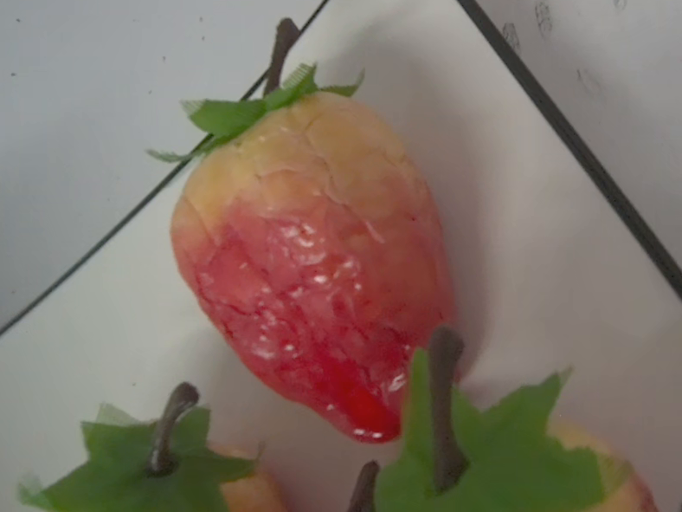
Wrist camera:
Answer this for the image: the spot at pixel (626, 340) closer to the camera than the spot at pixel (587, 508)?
No.

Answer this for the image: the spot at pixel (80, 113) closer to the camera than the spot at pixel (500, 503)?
No.

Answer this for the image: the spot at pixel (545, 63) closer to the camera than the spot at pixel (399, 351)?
No.

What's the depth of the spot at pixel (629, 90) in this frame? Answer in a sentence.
That's 12.9 centimetres.

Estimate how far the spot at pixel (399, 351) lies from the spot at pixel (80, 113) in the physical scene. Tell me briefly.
About 19.1 centimetres.

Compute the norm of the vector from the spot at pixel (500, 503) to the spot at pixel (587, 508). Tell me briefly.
roughly 1.1 centimetres

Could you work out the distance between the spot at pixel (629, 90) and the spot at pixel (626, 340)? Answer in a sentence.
The distance is about 5.8 centimetres.

